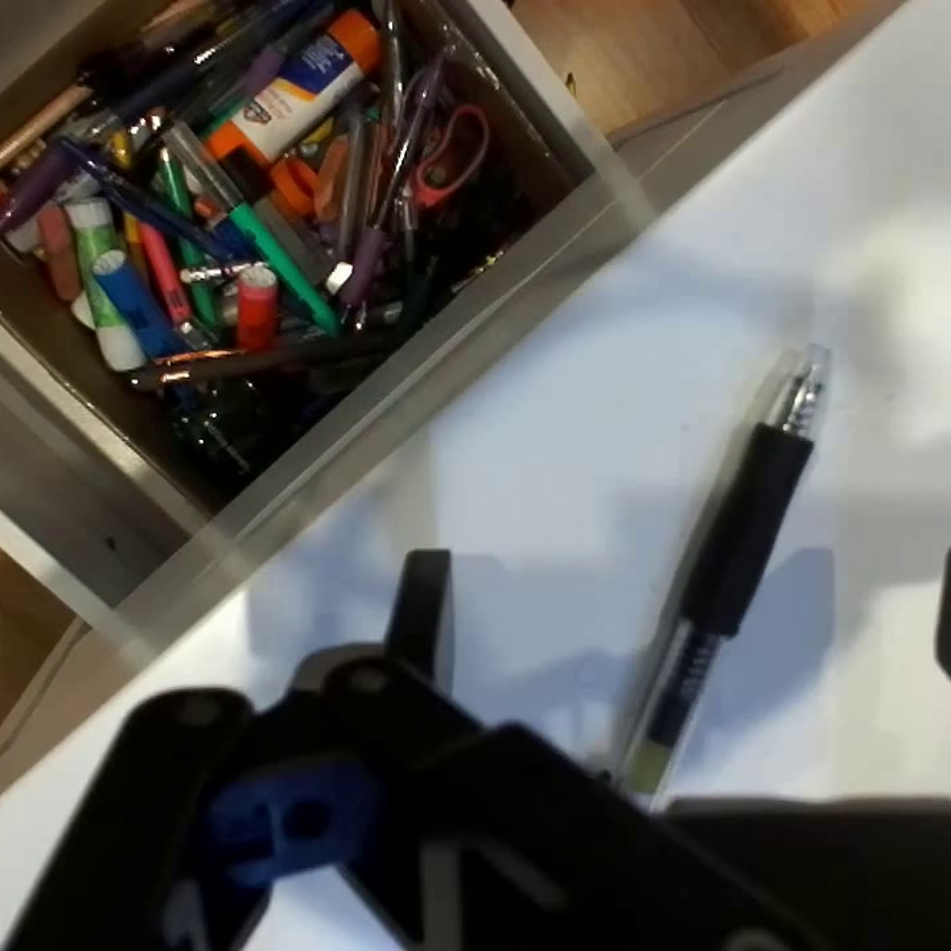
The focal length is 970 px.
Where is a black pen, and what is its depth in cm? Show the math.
Position in the image: (736, 546)
Edge pixels: (696, 560), (757, 587)
Size in pixels = √((757 − 696)² + (587 − 560)²) = 67 px
Real size ≈ 1.2 cm
Depth = focal length × real size / size in pixels = 970 × 1.2 / 67 = 17.4 cm
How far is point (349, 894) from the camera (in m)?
0.18
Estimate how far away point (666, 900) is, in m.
0.07
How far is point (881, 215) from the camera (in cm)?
17.4
